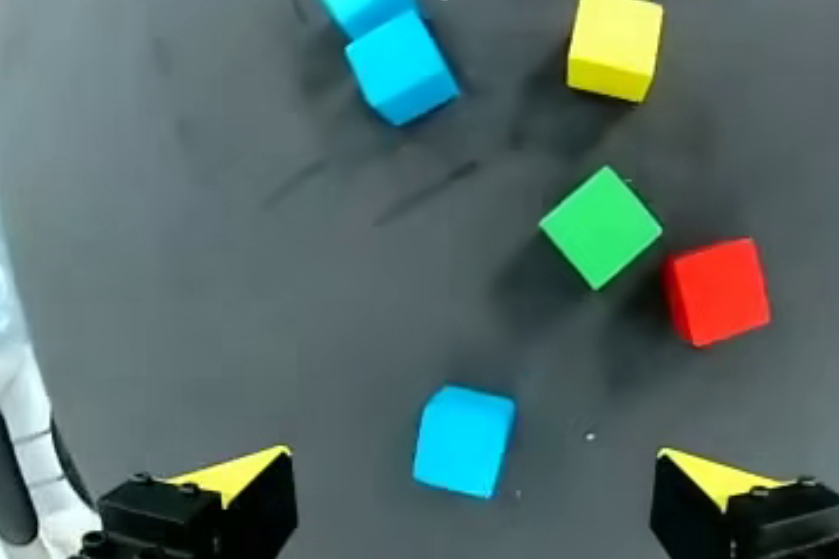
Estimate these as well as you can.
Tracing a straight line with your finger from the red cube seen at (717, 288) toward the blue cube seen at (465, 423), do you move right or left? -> Left
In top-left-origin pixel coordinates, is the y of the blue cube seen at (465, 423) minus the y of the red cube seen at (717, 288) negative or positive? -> Positive
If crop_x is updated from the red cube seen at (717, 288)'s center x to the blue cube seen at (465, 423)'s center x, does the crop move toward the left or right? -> Left
